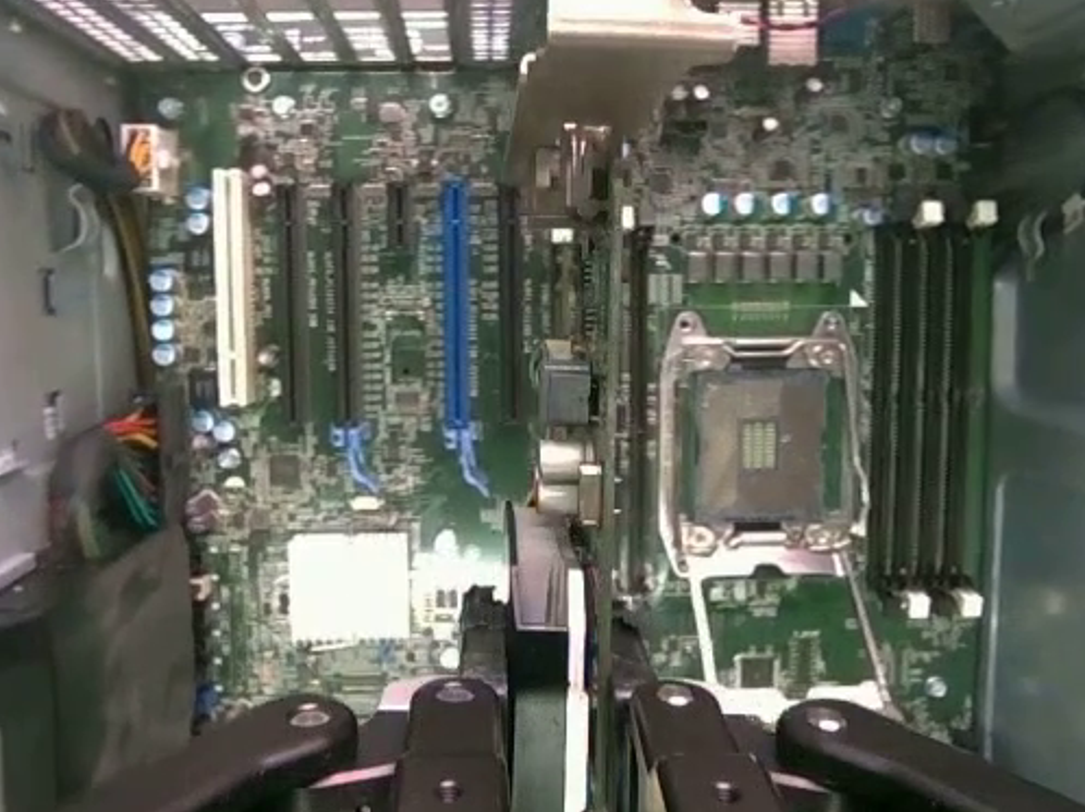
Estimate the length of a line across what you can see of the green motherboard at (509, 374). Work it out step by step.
Real span ≈ 30.5 cm
Opposite edges: (186, 374), (981, 374)
Apparent span = 981 − 186 = 795 px
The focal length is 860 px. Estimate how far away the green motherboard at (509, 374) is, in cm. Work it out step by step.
Distance = focal length × real span / apparent span = 860 × 30.5 / 795 = 33.0 cm
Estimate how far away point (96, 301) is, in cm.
29.6
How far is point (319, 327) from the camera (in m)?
0.32
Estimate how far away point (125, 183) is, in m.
0.27
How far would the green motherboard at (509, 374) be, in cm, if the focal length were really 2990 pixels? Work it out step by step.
Distance = focal length × real span / apparent span = 2990 × 30.5 / 795 = 114.7 cm
